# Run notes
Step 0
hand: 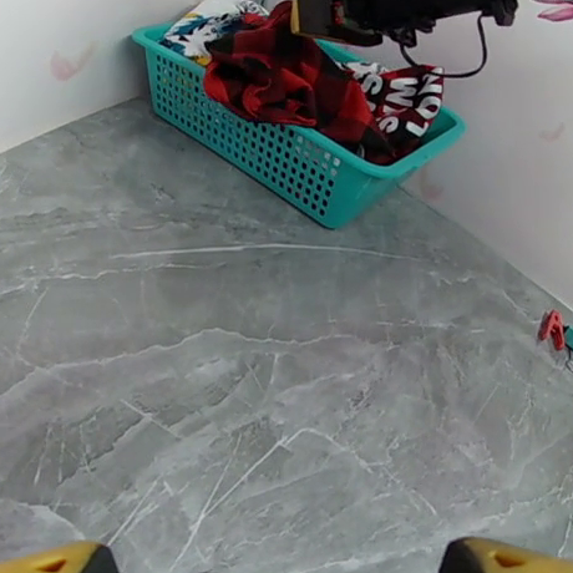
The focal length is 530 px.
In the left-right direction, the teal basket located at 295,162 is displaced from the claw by 1.4 cm to the right.
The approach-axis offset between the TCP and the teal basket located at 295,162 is 44.6 cm.
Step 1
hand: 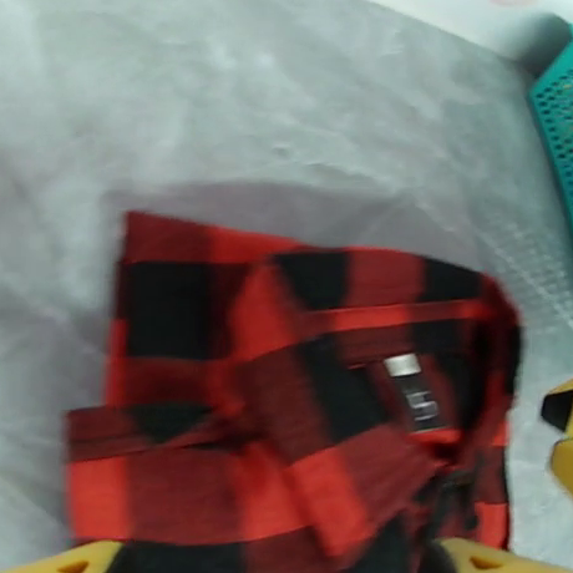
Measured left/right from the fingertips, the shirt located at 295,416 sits 0.3 cm to the right.
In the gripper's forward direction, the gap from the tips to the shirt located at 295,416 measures 8.6 cm.
